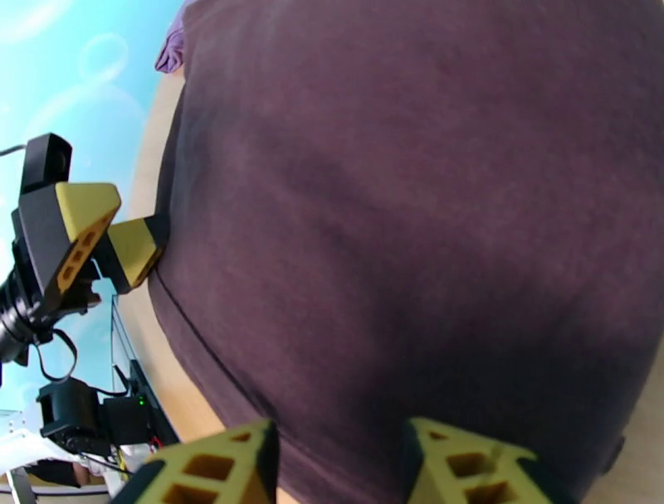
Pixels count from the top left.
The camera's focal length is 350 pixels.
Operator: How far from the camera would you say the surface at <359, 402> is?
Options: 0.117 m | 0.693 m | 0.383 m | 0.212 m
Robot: 0.117 m
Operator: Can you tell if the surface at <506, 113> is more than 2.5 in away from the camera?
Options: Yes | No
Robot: Yes
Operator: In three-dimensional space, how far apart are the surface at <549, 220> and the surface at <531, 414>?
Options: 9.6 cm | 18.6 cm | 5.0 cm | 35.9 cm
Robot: 5.0 cm
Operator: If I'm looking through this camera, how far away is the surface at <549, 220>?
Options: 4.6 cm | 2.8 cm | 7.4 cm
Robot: 7.4 cm
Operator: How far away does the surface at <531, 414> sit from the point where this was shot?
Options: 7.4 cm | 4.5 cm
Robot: 7.4 cm
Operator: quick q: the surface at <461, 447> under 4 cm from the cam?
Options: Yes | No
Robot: No
